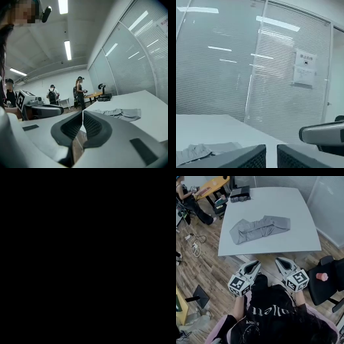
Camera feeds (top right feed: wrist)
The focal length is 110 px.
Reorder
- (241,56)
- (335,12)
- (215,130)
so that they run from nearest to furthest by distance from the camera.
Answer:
(215,130), (241,56), (335,12)

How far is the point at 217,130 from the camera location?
0.748 meters

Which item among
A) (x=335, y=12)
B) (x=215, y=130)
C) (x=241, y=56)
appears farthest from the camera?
(x=335, y=12)

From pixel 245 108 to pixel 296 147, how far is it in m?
1.326

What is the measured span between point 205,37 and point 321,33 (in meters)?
1.628

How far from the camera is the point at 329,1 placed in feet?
5.187

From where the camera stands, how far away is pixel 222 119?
3.425 feet

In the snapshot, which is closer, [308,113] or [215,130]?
[215,130]

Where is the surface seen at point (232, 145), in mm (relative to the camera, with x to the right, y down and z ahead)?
(-156, 334, 578)

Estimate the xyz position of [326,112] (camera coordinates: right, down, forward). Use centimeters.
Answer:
(98.5, 42.2, 151.3)

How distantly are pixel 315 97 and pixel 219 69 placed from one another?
131.1cm

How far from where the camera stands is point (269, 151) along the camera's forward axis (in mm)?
571

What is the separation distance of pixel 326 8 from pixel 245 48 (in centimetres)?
154.1

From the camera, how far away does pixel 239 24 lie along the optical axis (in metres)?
1.400

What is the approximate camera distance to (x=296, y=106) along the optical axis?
4.730ft

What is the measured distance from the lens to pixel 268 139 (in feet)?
2.429

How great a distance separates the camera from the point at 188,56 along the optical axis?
1315 mm

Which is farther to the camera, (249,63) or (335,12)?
(335,12)

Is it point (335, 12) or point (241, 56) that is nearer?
point (241, 56)

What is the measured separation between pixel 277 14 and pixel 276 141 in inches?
61.13

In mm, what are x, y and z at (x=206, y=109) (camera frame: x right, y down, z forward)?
(-653, 304, 1319)

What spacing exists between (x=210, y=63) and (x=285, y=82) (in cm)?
95.3

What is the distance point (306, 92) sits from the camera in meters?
1.466
